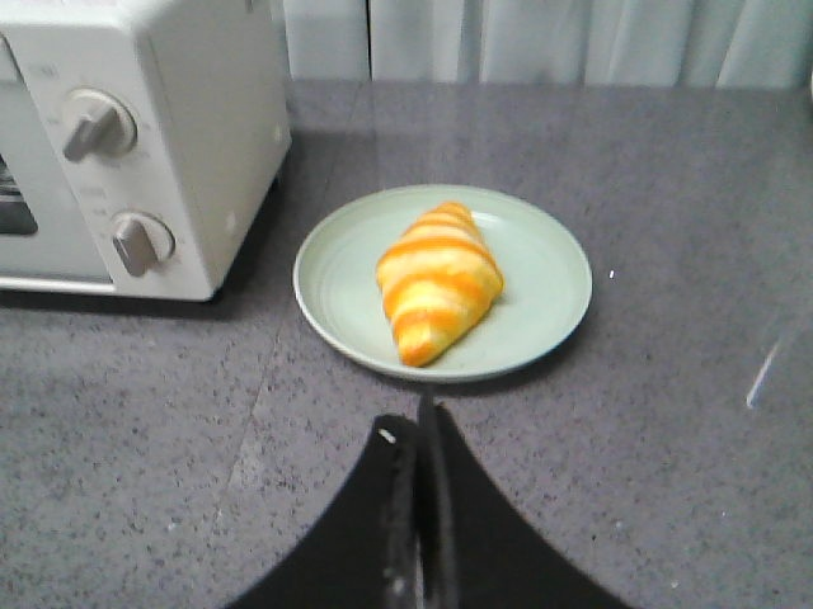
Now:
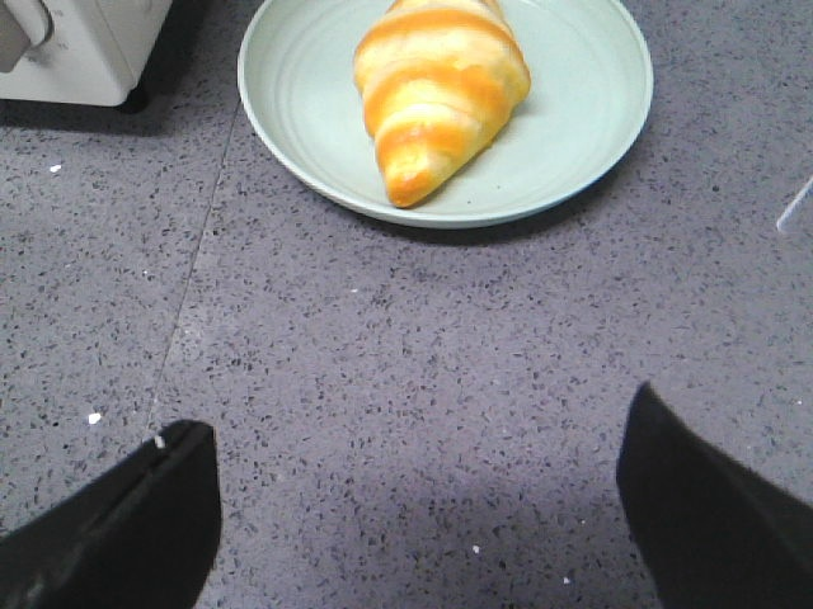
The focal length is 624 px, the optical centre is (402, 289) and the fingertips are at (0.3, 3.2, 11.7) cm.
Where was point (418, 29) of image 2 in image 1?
[422, 249]
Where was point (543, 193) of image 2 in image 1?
[517, 357]
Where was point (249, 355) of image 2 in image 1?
[293, 479]
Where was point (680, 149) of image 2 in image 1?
[619, 329]
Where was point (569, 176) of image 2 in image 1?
[536, 346]
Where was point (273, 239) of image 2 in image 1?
[313, 392]
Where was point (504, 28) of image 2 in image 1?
[483, 248]
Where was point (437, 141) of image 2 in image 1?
[437, 321]
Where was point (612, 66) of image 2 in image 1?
[564, 272]
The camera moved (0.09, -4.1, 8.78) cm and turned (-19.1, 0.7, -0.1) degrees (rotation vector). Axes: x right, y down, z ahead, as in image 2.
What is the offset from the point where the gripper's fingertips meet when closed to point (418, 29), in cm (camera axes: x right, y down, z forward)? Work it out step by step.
In image 1: (422, 249)
Lens distortion: small
Corrected for the turn = (422, 249) rotated by (19.1, -0.7, 0.1) degrees = (416, 27)
Shift in x = 416 - 418 = -2 px, too small to triangulate
Depth by eye ≈ 27.9 cm
Right of the camera = (x - centre x) · depth / focal length = (418 - 402) · 27.9 / 624 = 0.7 cm
Down from the camera = (y - centre y) · depth / focal length = (29 - 289) · 27.9 / 624 = -11.6 cm
Offset = (right, down, depth) - fingertips = (0.7, -11.6, 27.9) - (0.3, 3.2, 11.7) = (0.4, -14.8, 16.2) cm
Between the fingers? no
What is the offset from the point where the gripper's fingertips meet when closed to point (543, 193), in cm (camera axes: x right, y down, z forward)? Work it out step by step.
In image 1: (517, 357)
Lens distortion: small
Corrected for the turn = (517, 357) rotated by (19.1, -0.7, 0.1) degrees = (511, 147)
Shift in y = 147 - 193 = -46 px
Pixels from centre = 147 - 289 = -142 px
Depth = (focal length · move down - pixels from centre · move ahead) / shift = (624 · (-4.1) - (-142) · 8.78) / (-46) = (-2558.4 - (-1246.76)) / (-46) = -1311.64 / (-46) = 28.5 cm
Right of the camera = (x - centre x) · depth / focal length = (543 - 402) · 28.5 / 624 = 6.4 cm
Down from the camera = (y - centre y) · depth / focal length = (193 - 289) · 28.5 / 624 = -4.4 cm
Offset = (right, down, depth) - fingertips = (6.4, -4.4, 28.5) - (0.3, 3.2, 11.7) = (6.1, -7.6, 16.8) cm
Between the fingers? no
